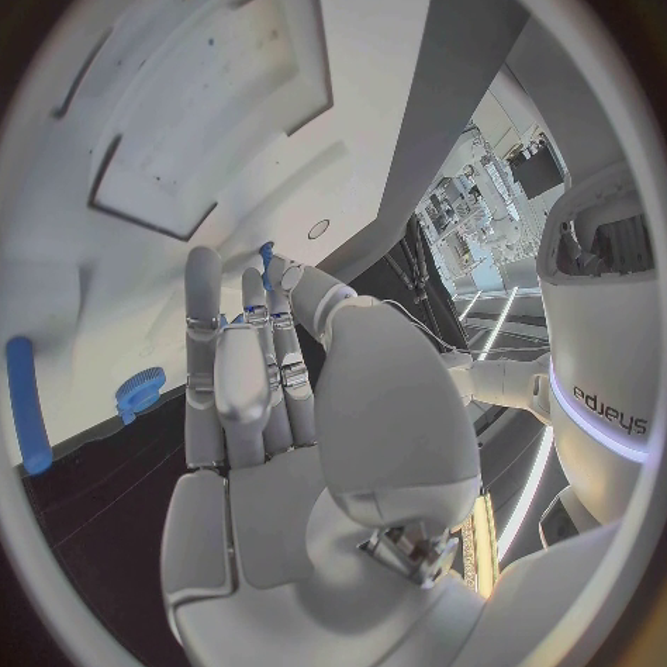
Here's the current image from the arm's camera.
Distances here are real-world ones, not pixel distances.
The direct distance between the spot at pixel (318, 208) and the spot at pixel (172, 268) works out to 11 centimeters.
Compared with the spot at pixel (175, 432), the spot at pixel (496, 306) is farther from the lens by 258 centimeters.
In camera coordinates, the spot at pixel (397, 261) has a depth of 69 centimeters.
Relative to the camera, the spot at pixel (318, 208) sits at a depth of 13 centimeters.
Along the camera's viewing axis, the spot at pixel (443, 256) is 293 centimeters out.
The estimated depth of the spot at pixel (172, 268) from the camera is 8 centimeters.
